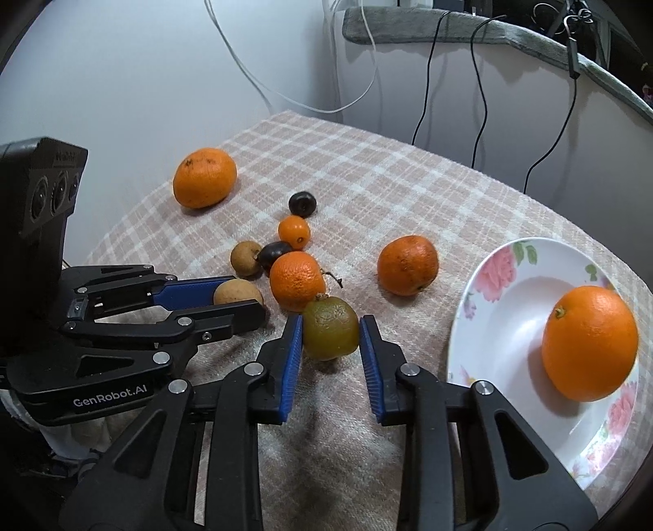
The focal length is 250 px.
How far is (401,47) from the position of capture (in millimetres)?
314

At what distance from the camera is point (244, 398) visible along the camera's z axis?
0.207 ft

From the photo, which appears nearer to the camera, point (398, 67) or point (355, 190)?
point (355, 190)

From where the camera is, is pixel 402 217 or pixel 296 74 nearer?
pixel 402 217

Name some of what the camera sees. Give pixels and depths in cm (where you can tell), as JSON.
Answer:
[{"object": "green-brown citrus", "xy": [330, 329], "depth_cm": 11.3}, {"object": "round orange", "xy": [589, 342]}]

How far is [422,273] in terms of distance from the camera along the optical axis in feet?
0.449

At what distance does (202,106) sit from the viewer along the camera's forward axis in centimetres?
29.8

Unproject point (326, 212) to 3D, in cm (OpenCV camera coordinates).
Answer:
(-0.1, -4.0, 21.7)

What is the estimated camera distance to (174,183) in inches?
8.76

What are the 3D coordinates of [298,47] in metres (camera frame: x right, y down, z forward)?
(-0.056, -0.395, 0.350)

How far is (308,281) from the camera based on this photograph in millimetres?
143

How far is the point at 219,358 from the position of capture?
0.473 feet

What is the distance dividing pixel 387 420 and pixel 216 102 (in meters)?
0.428

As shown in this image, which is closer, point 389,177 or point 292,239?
point 292,239

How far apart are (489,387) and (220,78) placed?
45.0 centimetres

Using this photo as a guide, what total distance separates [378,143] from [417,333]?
231 millimetres

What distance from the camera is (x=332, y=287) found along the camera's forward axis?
17.2 centimetres
